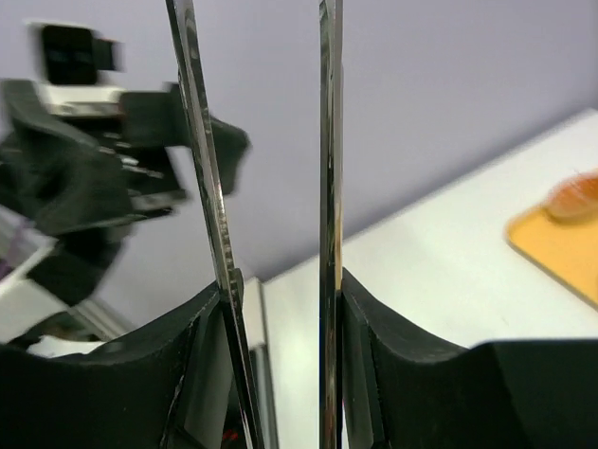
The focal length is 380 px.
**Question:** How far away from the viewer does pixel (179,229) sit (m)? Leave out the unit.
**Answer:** 0.708

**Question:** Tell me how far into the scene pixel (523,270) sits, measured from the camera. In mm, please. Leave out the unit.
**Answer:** 488

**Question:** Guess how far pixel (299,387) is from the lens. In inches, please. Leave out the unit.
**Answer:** 20.5

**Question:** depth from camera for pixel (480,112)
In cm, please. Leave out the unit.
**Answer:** 66.4

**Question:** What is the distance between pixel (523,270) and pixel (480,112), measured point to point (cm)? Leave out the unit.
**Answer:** 31.6

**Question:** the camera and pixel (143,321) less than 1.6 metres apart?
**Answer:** Yes

